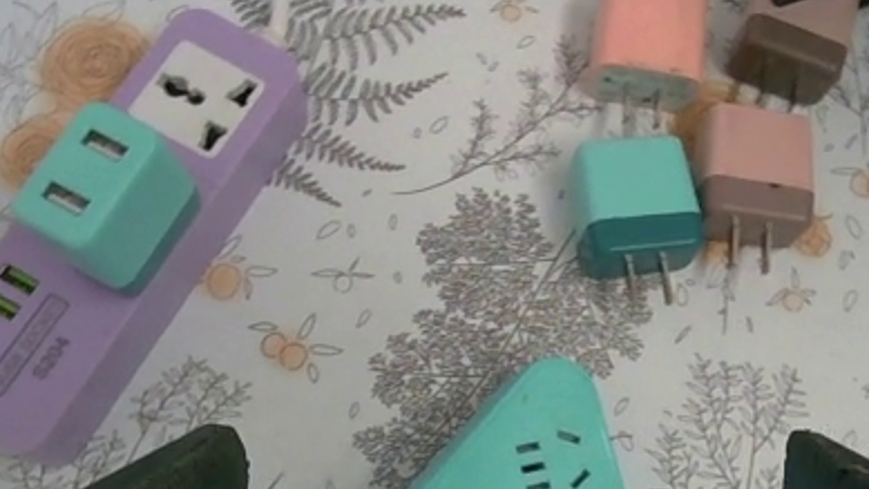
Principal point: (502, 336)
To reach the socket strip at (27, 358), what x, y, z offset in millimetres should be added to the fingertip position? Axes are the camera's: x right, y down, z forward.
(-146, -12, 116)
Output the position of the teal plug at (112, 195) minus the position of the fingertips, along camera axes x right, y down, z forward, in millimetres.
(-106, -57, 84)
